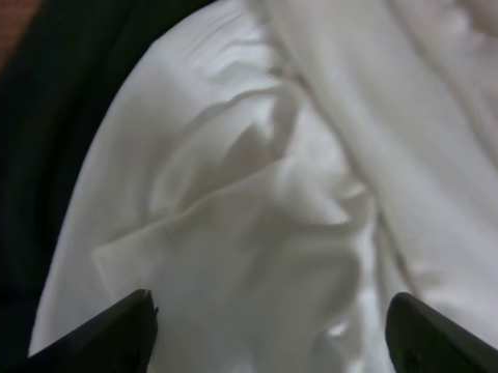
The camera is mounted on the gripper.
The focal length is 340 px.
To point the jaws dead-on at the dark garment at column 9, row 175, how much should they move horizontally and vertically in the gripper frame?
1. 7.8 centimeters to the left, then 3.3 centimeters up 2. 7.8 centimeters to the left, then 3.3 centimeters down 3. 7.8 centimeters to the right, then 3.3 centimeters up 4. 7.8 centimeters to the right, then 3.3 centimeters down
1.

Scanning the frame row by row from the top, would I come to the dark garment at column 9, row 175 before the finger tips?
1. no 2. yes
2.

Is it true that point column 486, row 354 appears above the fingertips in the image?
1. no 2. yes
1.

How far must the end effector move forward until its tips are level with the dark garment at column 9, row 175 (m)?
0.019 meters.

